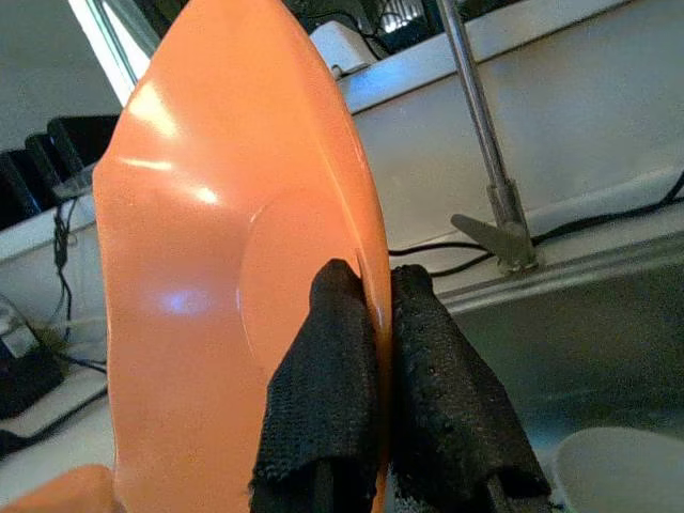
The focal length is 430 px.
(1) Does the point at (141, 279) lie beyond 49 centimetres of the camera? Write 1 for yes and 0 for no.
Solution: 0
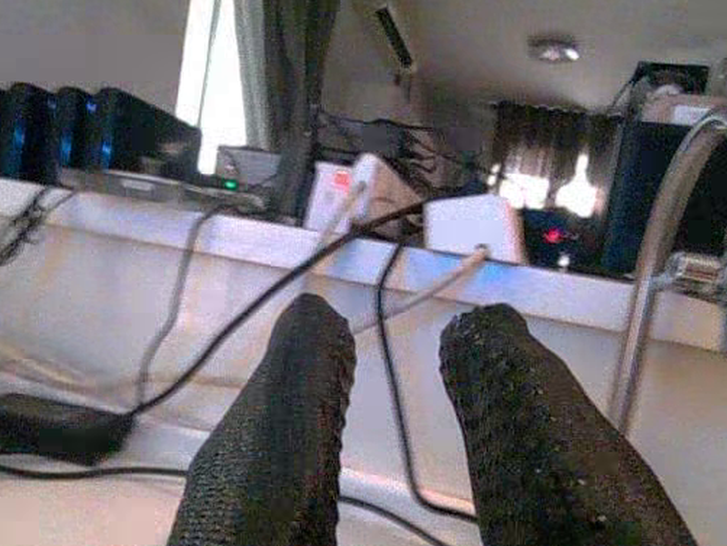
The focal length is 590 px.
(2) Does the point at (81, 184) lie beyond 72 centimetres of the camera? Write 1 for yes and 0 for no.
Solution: 0
